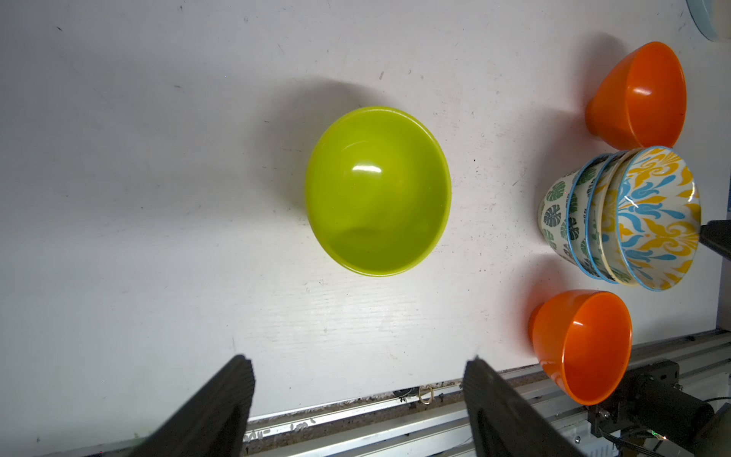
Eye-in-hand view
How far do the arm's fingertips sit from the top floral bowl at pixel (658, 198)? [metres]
around 0.351 m
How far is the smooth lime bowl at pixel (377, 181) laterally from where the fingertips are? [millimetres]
right 13 mm
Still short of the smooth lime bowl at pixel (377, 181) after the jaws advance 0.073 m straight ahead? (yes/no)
yes
